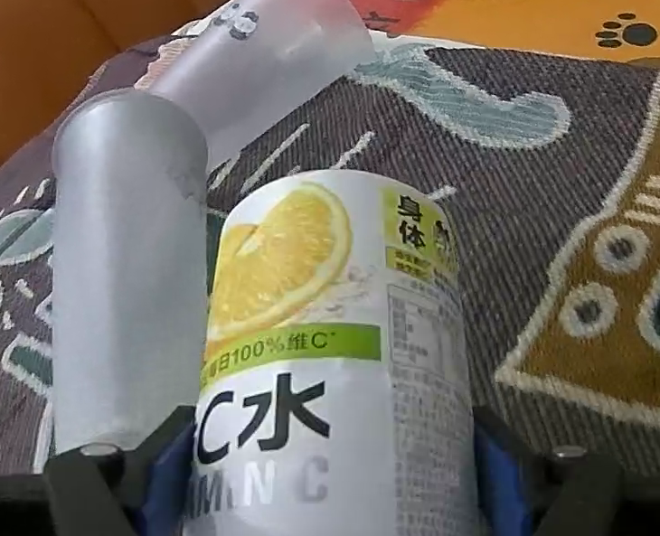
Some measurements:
- Please report the distance between the lens and the spot at pixel x=158, y=447. Tell me briefly.
- Somewhere near 11.7 centimetres.
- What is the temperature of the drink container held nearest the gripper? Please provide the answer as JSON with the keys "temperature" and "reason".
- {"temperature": null, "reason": "The temperature cannot be determined from a photograph."}
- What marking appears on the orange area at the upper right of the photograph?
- A dark paw print
- Range to the spot at pixel x=212, y=110? Answer in a sentence.
- The spot at pixel x=212, y=110 sits about 35.2 centimetres away.
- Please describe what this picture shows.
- A white labelled container with a citrus picture stands between the gripper's jaws, with two frosted, translucent cylindrical containers behind it on a patterned woven cloth.
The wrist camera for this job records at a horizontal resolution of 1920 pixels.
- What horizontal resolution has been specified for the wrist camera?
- The specified horizontal resolution is 1920 pixels.
- Of the frosted tumbler @ x=123, y=281 and the lemon-printed cup @ x=335, y=380, which has the smaller depth? Answer in a sentence.
- That would be the lemon-printed cup.
